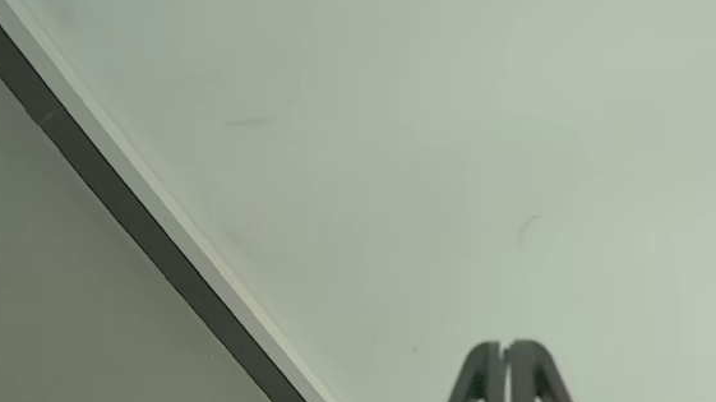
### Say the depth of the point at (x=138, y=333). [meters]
0.657 m.

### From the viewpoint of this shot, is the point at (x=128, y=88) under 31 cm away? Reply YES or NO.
NO.

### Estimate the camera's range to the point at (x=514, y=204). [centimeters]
56.7 cm.

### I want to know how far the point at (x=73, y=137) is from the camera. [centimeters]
68.2 cm.

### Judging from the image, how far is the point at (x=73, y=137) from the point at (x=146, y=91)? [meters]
0.095 m.

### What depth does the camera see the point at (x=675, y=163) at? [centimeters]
50.6 cm.

